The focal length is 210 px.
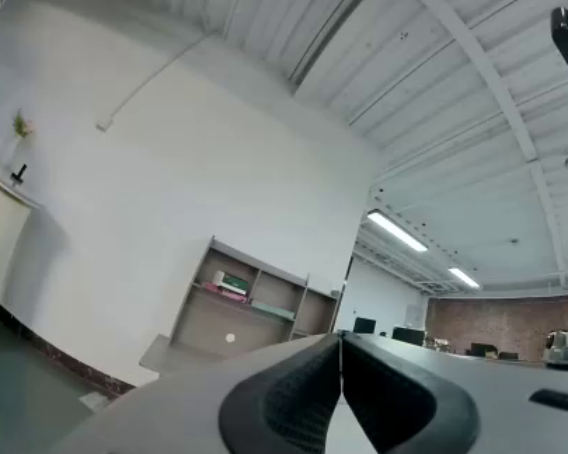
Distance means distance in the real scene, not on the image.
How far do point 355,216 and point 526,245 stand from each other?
10.636 feet

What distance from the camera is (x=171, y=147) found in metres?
1.313

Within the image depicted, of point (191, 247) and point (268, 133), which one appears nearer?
point (191, 247)

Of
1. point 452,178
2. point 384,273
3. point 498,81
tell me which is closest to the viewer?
point 498,81

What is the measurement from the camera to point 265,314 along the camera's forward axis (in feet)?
4.252

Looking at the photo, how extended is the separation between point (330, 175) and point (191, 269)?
4.076 ft

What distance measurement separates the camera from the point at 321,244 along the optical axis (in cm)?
154.5

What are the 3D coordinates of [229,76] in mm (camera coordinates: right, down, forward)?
(-501, -1219, 1577)

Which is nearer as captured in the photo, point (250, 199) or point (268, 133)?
point (250, 199)

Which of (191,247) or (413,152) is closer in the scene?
(191,247)

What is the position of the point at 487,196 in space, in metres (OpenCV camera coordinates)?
(2.410, -0.403, 1.796)

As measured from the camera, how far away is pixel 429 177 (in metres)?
2.059

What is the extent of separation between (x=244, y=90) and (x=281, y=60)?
49.6 centimetres

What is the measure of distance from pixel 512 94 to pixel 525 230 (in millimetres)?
2257

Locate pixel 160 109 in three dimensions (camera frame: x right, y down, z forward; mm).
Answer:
(-875, -783, 1328)

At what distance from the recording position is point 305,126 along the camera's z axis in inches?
68.59

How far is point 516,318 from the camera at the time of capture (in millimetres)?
2650

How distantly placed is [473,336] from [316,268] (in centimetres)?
513.9

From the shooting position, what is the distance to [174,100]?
4.518 ft

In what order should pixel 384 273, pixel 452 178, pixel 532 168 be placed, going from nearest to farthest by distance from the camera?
pixel 532 168 < pixel 452 178 < pixel 384 273

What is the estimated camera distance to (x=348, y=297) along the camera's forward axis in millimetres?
4092

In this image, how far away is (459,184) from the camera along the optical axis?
190.5 cm

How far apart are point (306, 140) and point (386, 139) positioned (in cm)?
92.0
